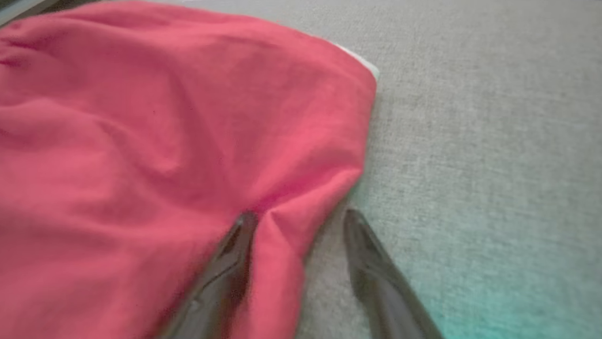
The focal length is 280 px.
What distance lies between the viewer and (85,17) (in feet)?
0.332

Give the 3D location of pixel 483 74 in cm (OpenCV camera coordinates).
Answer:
(8.6, -4.5, 13.8)

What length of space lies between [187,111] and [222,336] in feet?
0.238

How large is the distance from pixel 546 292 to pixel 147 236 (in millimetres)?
114

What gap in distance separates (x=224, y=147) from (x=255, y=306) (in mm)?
55

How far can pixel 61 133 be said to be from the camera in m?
0.086

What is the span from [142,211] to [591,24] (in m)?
0.254

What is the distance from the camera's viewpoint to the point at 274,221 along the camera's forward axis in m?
0.091

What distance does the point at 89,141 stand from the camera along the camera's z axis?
0.087 meters

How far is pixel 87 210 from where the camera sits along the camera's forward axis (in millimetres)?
76

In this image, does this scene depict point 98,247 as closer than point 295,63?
Yes

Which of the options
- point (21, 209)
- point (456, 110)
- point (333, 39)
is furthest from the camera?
point (333, 39)

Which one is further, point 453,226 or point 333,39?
point 333,39

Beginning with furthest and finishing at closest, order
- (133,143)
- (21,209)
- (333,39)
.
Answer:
(333,39)
(133,143)
(21,209)

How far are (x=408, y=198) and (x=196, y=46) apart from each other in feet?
0.297

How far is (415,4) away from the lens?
0.214 meters

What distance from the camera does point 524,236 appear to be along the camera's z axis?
0.085m

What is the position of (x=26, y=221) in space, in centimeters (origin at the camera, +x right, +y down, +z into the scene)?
(-7.3, 1.4, 7.0)

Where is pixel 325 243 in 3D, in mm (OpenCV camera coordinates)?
(8, 25, 95)

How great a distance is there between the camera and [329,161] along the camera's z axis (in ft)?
0.336

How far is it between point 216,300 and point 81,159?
0.195 ft

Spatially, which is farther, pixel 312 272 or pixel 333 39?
pixel 333 39

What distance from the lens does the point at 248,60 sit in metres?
0.107
